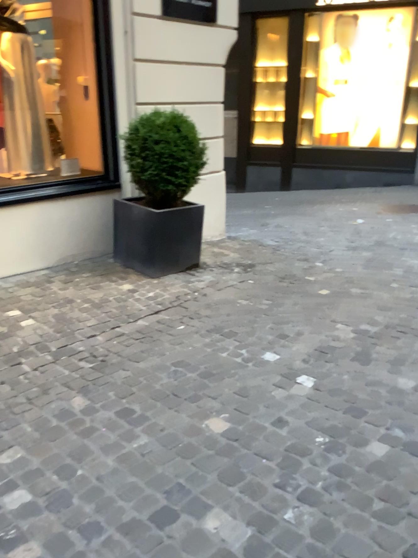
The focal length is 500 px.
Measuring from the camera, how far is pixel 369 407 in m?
2.33

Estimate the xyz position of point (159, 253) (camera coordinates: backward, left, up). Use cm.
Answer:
(-444, 45, 22)

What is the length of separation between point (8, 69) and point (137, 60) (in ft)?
3.82

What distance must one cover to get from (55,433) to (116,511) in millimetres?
599

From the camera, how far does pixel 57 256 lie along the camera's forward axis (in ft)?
14.7

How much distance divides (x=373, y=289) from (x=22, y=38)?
143 inches

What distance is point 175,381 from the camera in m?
2.63

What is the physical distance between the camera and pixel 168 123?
4.23 meters

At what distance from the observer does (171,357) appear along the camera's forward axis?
2914 millimetres

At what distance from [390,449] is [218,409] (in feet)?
2.52

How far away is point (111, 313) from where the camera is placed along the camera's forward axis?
3.64 metres

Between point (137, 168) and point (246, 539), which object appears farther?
point (137, 168)

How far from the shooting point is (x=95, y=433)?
7.16 feet

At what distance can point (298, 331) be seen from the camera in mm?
3259

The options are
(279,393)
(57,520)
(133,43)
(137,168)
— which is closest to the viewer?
(57,520)

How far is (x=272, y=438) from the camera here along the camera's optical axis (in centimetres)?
212

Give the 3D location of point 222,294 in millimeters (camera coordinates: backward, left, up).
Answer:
(-4049, -112, -121)

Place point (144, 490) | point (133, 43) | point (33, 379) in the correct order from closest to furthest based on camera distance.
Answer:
point (144, 490) → point (33, 379) → point (133, 43)

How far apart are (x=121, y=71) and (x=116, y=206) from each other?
126 centimetres

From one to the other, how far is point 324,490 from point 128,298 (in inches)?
96.1

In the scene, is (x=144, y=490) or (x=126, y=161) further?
(x=126, y=161)

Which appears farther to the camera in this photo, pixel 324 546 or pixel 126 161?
pixel 126 161

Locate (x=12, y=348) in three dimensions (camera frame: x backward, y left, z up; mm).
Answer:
(-3064, 1209, -427)
